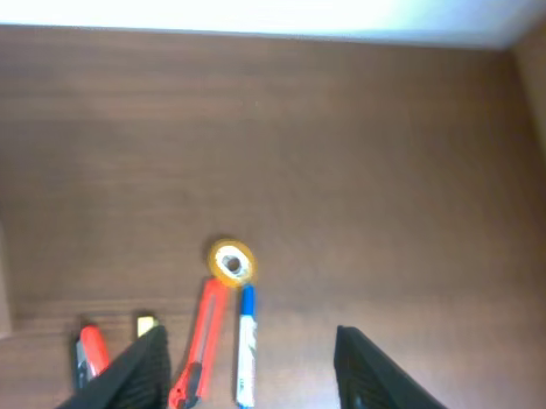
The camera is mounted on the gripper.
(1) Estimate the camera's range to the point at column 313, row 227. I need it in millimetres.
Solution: 511 millimetres
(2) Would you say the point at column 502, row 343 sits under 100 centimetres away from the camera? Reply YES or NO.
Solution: YES
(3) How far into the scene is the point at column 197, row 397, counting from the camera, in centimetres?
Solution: 41.6 centimetres
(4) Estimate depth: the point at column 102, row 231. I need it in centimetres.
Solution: 45.3 centimetres
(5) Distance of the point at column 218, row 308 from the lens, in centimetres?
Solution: 45.1 centimetres
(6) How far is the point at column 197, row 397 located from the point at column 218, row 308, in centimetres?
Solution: 10.0 centimetres
